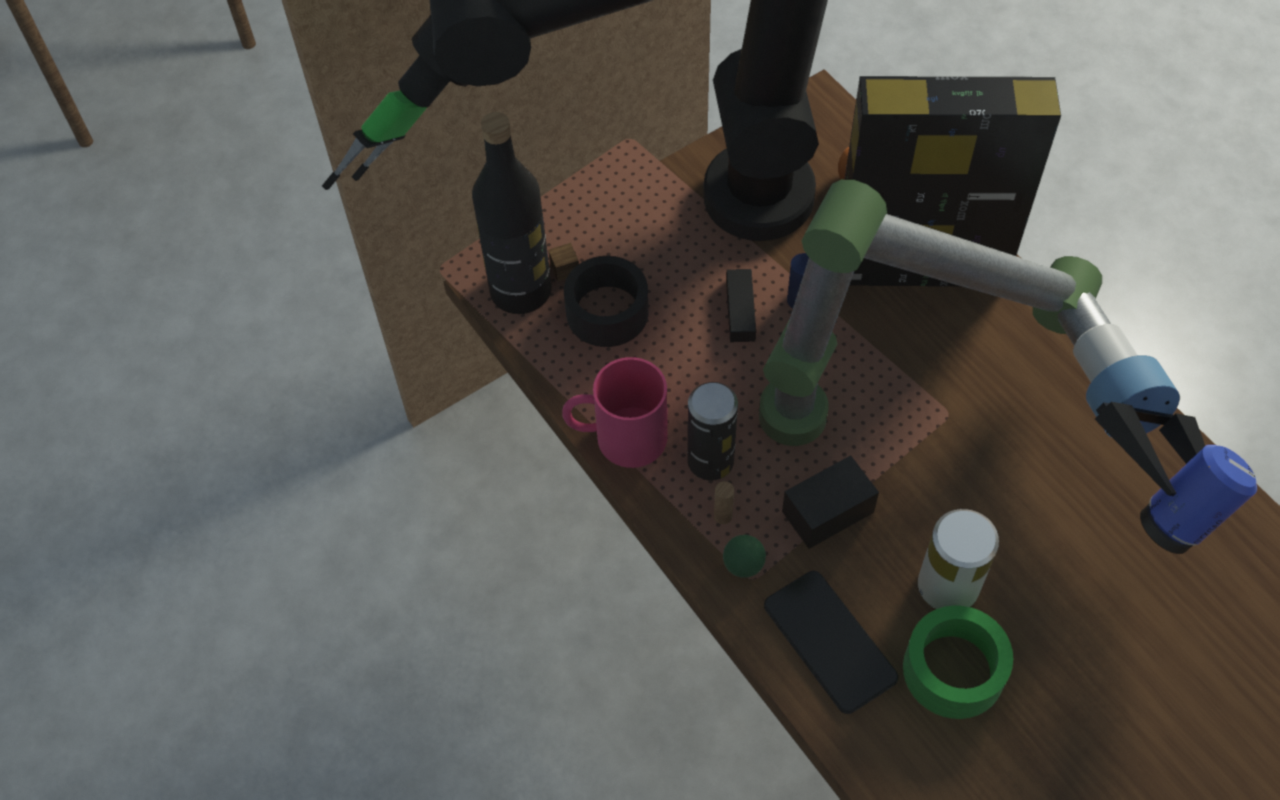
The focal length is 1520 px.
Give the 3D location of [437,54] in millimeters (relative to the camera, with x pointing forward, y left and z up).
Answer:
(1651, 221, 376)

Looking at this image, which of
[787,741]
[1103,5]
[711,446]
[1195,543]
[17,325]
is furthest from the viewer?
[1103,5]

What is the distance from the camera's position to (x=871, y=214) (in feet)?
4.602

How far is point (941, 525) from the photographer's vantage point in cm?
153.9

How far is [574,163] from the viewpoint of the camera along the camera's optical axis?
2316 mm

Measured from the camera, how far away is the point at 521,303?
1.813 metres

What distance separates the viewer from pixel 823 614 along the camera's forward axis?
1.614m

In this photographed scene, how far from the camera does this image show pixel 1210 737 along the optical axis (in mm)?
1544

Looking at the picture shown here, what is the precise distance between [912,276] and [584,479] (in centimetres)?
87.3

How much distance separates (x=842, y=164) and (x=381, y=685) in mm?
1090

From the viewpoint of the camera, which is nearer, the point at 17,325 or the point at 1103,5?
the point at 17,325

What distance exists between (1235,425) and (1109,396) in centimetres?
112.6

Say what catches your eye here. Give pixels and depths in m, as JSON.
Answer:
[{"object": "block", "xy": [829, 501], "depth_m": 1.637}]

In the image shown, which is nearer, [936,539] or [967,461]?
[936,539]

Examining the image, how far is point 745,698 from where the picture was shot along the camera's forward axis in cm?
233.1

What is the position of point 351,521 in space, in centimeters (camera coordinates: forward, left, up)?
(250.3, 47.6, -20.1)

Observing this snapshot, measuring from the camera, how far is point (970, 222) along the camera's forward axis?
1.731 metres

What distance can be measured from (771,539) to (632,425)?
20.1 cm
